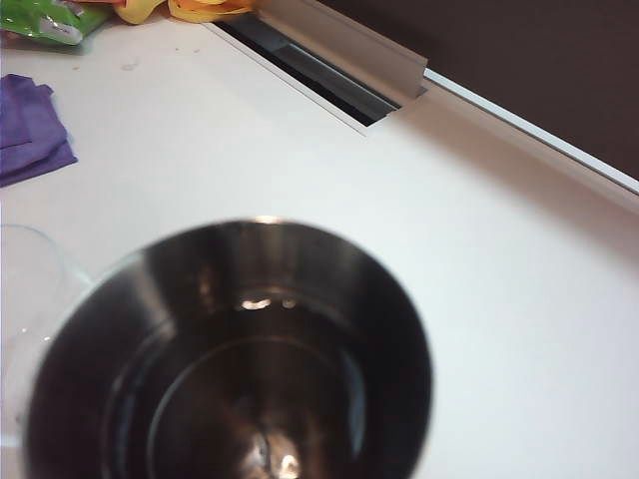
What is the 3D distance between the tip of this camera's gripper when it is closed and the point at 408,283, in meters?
0.332

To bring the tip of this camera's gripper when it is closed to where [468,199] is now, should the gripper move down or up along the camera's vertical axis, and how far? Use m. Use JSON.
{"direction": "up", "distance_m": 0.079}

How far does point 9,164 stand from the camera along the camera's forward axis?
0.484 m

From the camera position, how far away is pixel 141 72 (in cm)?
62.7

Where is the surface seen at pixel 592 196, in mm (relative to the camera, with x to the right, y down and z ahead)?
(290, -45, 495)

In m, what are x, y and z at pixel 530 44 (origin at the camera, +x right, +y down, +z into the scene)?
(0.213, -0.201, 0.473)

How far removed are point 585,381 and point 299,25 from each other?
1.985 ft

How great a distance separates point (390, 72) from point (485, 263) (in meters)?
0.310

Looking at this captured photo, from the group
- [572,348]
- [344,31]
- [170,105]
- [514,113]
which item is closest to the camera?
[572,348]

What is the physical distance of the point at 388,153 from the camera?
53.2 cm

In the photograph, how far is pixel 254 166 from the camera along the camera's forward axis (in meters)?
0.512

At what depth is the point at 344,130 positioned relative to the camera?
1.830ft

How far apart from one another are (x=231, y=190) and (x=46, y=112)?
261 mm

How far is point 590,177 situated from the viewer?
514 mm

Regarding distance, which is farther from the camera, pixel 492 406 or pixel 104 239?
pixel 104 239

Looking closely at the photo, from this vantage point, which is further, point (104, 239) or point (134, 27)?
point (134, 27)

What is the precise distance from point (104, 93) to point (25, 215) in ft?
0.705

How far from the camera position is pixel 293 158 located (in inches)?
20.58

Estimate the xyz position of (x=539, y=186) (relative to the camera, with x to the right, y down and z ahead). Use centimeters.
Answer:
(23.6, -5.7, 50.2)

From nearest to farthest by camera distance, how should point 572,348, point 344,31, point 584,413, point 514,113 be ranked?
point 584,413, point 572,348, point 514,113, point 344,31

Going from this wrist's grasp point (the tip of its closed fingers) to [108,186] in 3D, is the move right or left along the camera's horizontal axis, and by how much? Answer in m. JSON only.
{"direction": "left", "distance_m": 0.222}

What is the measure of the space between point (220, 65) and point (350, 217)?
1.093ft

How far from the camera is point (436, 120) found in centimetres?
57.4

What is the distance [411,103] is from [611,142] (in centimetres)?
23.5

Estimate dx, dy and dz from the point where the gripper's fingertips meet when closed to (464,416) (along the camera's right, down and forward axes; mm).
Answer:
(114, 97, 246)

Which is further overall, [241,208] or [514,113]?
[514,113]

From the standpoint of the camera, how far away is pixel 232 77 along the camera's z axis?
24.61 inches
